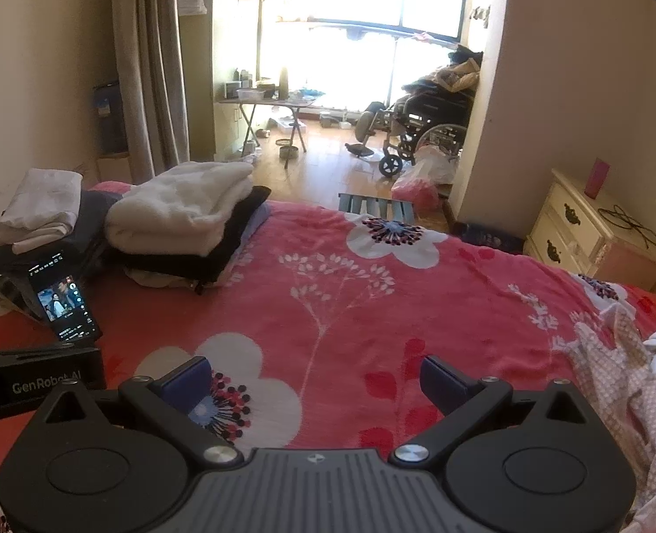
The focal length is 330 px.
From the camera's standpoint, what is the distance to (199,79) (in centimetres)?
164.0

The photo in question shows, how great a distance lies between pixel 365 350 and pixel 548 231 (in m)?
1.20

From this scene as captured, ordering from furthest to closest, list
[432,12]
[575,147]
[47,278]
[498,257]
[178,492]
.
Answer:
[432,12] → [575,147] → [498,257] → [47,278] → [178,492]

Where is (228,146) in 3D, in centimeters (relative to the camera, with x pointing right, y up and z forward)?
(-68.9, 85.2, 213.0)

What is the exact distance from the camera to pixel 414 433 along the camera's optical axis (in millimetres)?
371

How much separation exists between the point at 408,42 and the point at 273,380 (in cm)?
311.5

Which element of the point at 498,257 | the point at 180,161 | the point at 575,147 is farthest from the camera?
the point at 180,161

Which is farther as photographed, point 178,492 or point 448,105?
point 448,105

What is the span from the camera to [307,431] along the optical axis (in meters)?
0.36

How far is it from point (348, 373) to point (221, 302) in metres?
0.23

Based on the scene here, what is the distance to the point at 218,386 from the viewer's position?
39.6cm

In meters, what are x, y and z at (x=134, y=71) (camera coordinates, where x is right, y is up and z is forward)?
(-0.907, 0.946, 1.158)

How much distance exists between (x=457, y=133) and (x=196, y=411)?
1884mm

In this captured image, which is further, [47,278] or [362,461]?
[47,278]

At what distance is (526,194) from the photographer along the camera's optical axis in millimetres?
1373

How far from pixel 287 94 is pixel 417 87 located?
31.66 inches

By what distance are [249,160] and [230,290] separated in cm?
180.8

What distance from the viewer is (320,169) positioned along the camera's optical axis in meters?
2.21

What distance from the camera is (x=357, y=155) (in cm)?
221.6

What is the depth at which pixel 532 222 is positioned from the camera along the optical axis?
1428 mm

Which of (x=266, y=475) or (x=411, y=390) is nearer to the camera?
(x=266, y=475)

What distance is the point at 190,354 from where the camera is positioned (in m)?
0.43

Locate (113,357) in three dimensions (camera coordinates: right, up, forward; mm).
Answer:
(-322, -133, 403)
